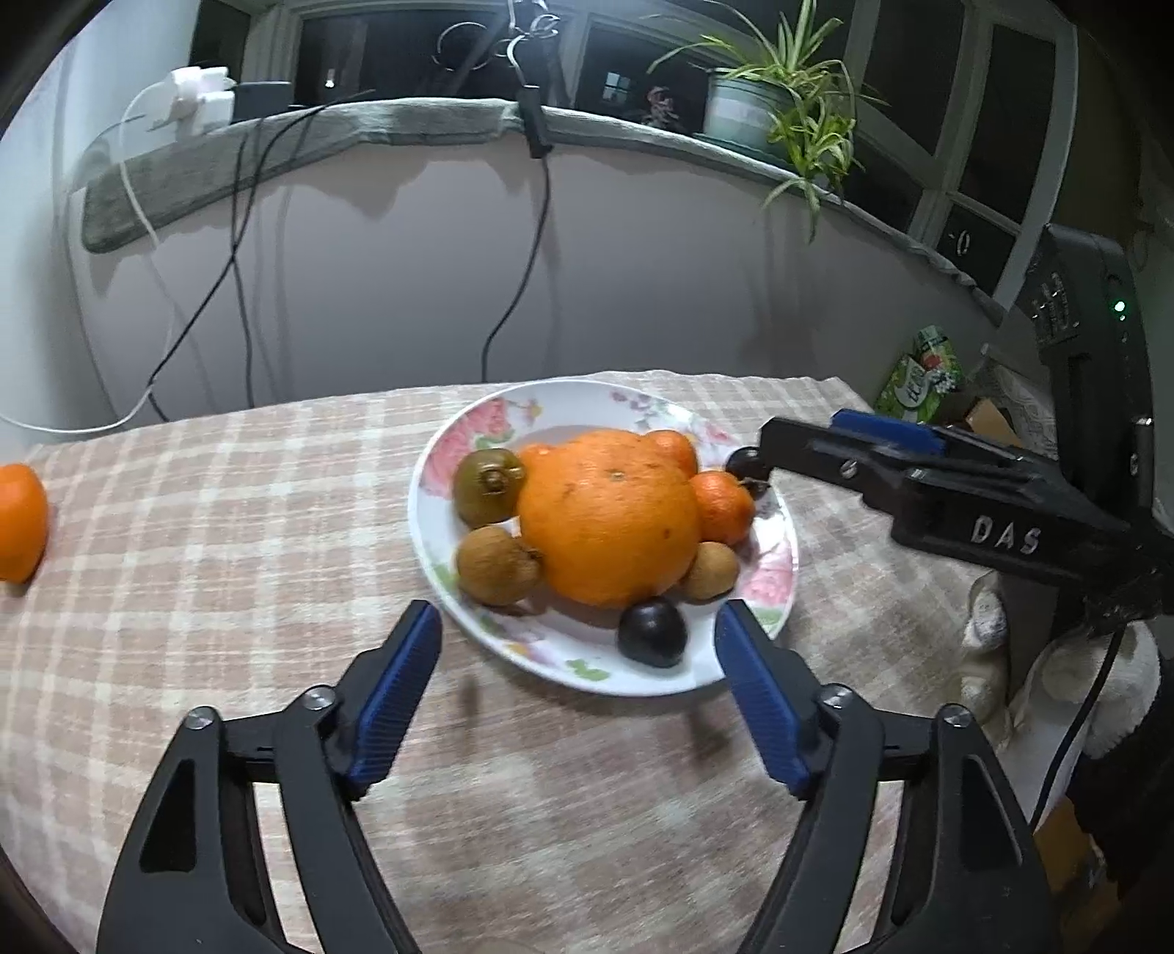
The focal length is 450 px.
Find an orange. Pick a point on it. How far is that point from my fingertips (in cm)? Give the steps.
Where the fingertips would meet: at (578, 605), depth ≈ 13.1 cm
Orange: at (609, 511), depth ≈ 15.2 cm
Ahead = object depth - fingertip depth = 15.2 - 13.1 = 2.1 cm
Right of the fingertips ≈ 1.0 cm
Down from the fingertips ≈ -2.7 cm
Straight-line distance = √(ahead² + right² + down²) = √(2.1² + 1.0² + (-2.7)²) = 3.6 cm
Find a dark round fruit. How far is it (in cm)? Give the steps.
Pixel: (654, 634)
Opposite edges: (618, 632), (687, 632)
Size in the image = 687 - 618 = 69 px
Physical size ≈ 2.4 cm
Depth = focal length × physical size / size in the image = 450 × 2.4 / 69 = 15.7 cm
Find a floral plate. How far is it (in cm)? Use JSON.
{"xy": [564, 641], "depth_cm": 15.6}
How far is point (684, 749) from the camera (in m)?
0.15
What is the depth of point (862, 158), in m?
1.03
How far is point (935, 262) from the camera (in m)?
0.49
